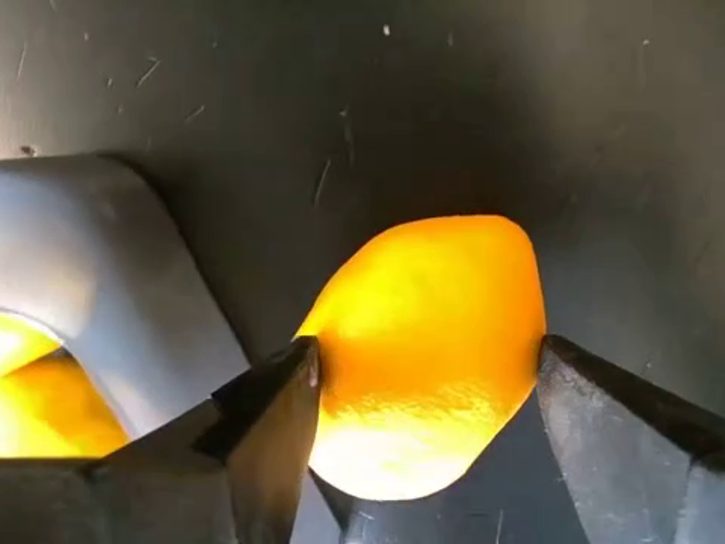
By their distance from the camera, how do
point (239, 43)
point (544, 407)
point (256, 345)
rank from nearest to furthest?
point (544, 407), point (239, 43), point (256, 345)

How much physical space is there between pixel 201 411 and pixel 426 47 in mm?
87

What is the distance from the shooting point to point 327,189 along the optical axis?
0.126 m

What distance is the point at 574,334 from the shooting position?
0.416 ft

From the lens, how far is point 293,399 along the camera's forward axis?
0.082 m

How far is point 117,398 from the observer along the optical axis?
106 millimetres

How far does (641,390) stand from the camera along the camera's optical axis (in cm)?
7.4

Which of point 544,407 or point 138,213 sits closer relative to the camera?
point 544,407

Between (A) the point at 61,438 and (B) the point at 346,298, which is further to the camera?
(A) the point at 61,438

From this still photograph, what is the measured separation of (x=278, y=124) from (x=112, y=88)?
45 mm

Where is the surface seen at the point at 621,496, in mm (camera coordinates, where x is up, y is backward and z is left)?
(-34, -71, -39)

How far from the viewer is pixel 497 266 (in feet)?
0.325

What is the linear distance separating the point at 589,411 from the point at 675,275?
0.057m

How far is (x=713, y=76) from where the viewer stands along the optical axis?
9.7 cm

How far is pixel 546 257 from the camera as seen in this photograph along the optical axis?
120mm

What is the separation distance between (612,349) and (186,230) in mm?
121

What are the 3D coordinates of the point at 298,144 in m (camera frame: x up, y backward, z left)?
(0.032, -0.123, 0.016)

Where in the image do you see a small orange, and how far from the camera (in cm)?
[423, 348], 9.5 cm
